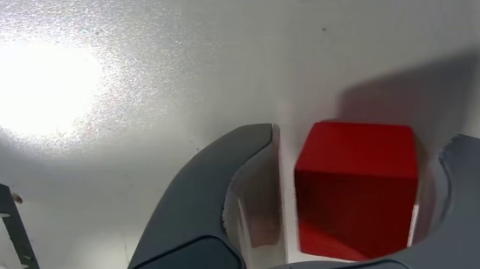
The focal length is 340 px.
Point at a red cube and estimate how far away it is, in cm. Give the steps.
Location: (355, 170)
Edges: (296, 187), (415, 195)
Span in pixels = √((415 − 296)² + (195 − 187)²) = 119 px
True span ≈ 3.6 cm
Depth = focal length × true span / span in pixels = 340 × 3.6 / 119 = 10.3 cm
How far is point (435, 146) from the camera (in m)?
0.135
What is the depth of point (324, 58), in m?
0.130
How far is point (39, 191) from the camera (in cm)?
23.3
